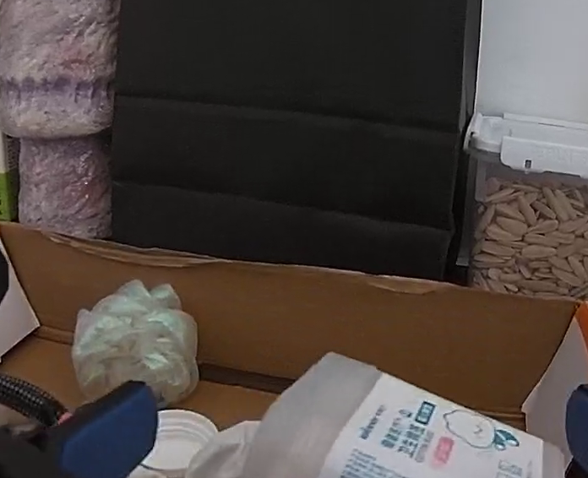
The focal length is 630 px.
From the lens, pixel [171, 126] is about 44.1 centimetres away.
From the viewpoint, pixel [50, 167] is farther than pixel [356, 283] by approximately 20.2 centimetres.
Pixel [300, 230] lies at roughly 42.7 centimetres from the camera.
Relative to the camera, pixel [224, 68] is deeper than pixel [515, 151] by 6.1 centimetres.
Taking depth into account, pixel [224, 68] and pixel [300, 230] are 12.3 centimetres apart.
